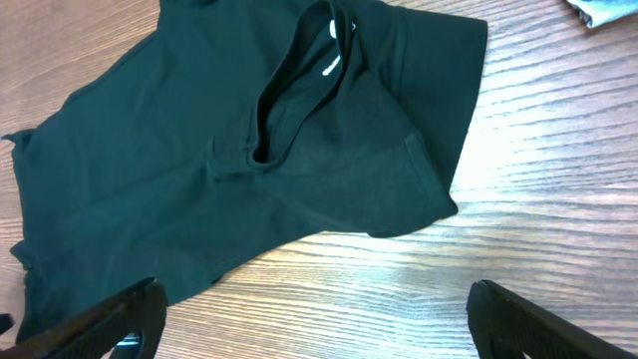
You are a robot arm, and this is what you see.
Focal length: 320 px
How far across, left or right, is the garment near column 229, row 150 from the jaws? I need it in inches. About 2.8 inches to the left.
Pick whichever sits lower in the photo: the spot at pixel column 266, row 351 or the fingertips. In the photo, the spot at pixel column 266, row 351 appears lower than the fingertips.
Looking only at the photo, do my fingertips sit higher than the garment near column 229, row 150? No.
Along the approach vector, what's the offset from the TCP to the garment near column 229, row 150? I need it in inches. 7.0 inches ahead.
